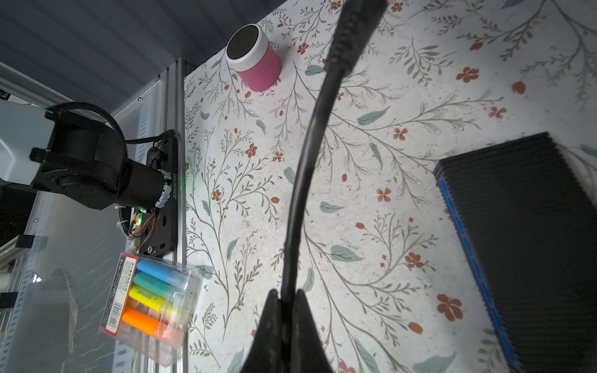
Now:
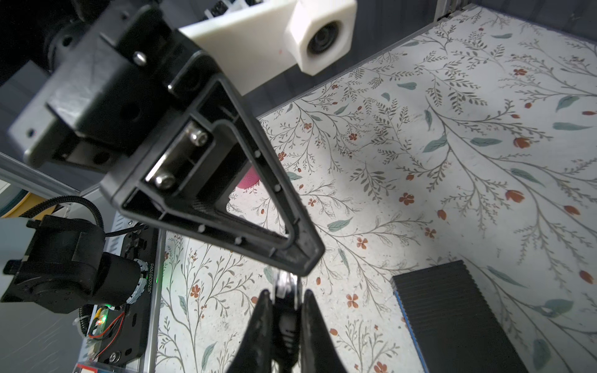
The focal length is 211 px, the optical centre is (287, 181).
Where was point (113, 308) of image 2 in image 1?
[145, 211]
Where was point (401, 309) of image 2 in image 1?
[445, 199]
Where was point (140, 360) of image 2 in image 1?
[173, 253]
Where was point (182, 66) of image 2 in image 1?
moved
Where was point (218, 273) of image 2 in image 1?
[237, 178]
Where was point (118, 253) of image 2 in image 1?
[144, 163]
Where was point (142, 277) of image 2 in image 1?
[166, 184]
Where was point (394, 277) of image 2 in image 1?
[440, 161]
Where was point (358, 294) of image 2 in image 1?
[391, 188]
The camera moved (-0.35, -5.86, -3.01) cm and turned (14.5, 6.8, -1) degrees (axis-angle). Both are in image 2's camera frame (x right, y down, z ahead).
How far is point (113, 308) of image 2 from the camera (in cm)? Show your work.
Match in image 1: (145, 211)
Lens distortion: small, but non-square pixels can throw off triangulation
Depth ≈ 31.2 cm
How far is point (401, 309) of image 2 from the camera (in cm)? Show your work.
Match in image 1: (445, 199)
Lens distortion: small, but non-square pixels can throw off triangulation
Depth ≈ 21.0 cm
